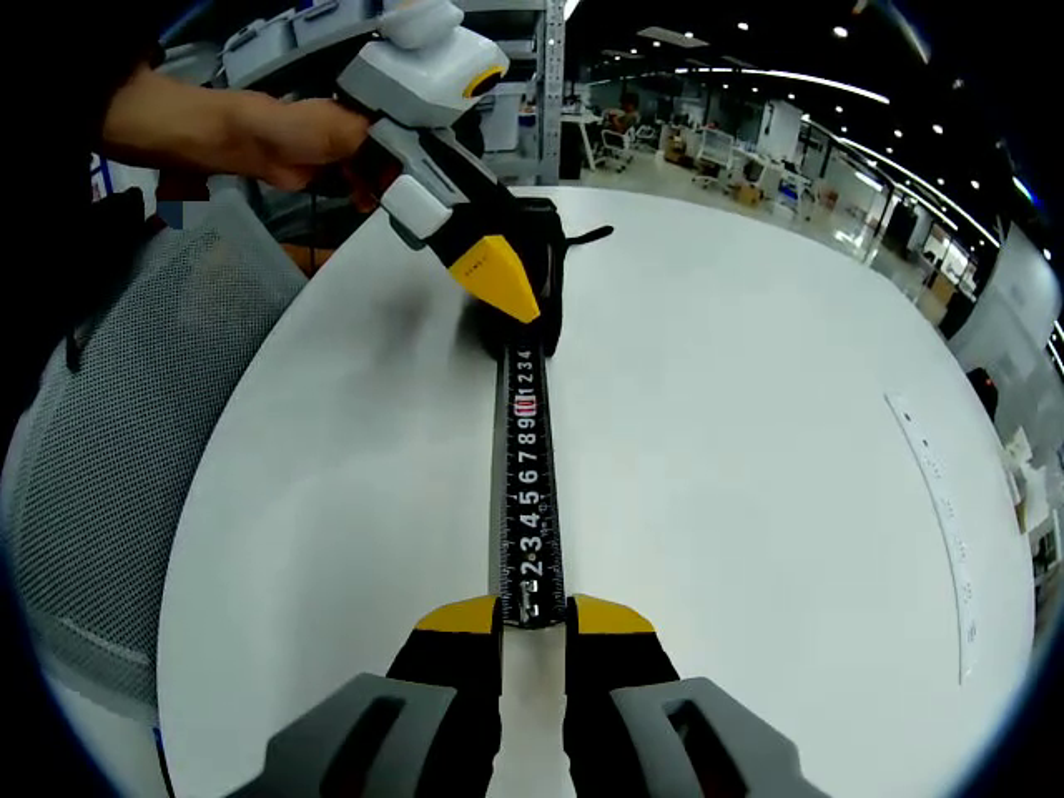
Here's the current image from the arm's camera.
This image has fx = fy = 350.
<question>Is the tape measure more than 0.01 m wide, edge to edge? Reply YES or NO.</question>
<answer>YES</answer>
